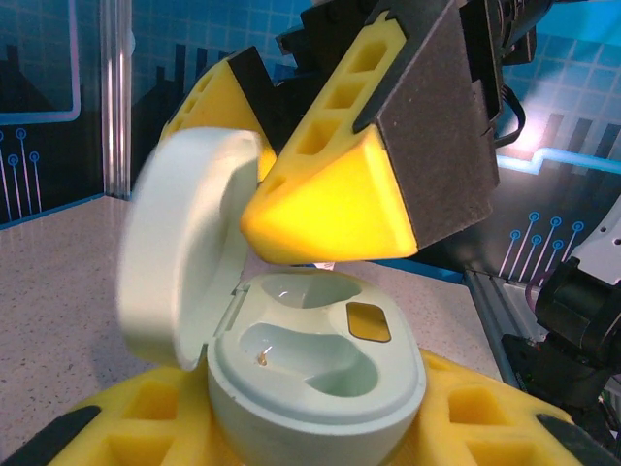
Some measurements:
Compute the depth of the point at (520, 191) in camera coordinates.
64.2 cm

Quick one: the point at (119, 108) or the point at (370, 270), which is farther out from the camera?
the point at (119, 108)

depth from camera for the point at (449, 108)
8.6 cm

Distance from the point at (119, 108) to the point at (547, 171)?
78.9 cm

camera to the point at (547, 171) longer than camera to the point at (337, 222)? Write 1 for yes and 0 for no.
1

